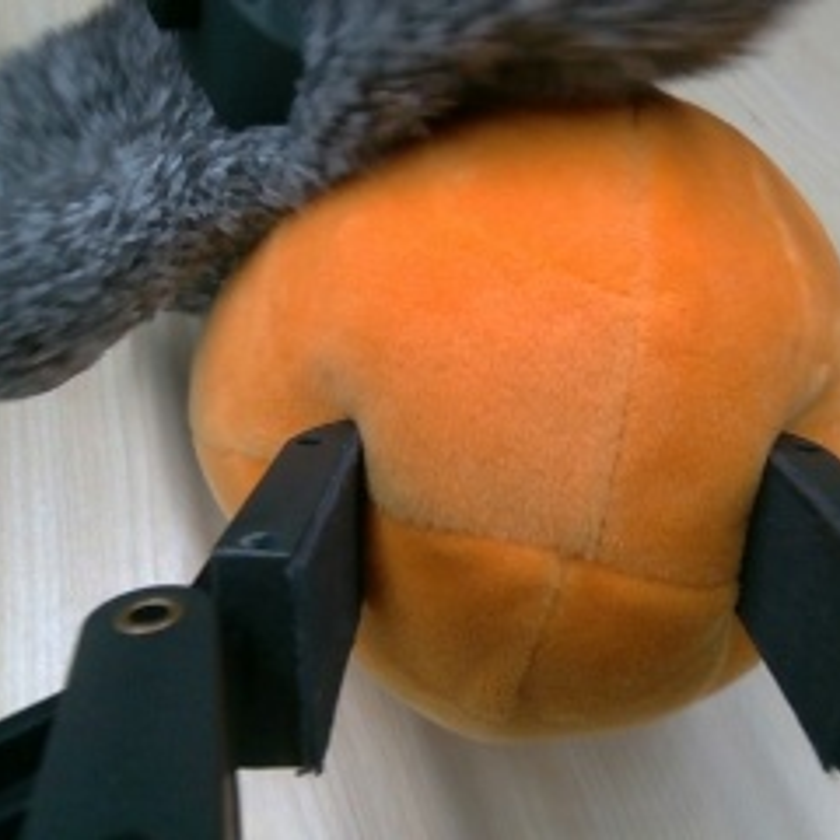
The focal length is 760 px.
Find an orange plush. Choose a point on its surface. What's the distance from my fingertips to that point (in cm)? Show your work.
Where the fingertips would meet: at (532, 464), depth ≈ 11.2 cm
Orange plush: at (558, 299), depth ≈ 8.1 cm
Forward = object depth − fingertip depth = 8.1 − 11.2 = -3.1 cm
Right of the fingertips ≈ 0.0 cm
Down from the fingertips ≈ -1.9 cm
Straight-line distance = √(forward² + right² + down²) = √((-3.1)² + 0.0² + (-1.9)²) = 3.6 cm
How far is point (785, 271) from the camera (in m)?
0.09
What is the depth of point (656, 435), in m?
0.08
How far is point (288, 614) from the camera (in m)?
0.07
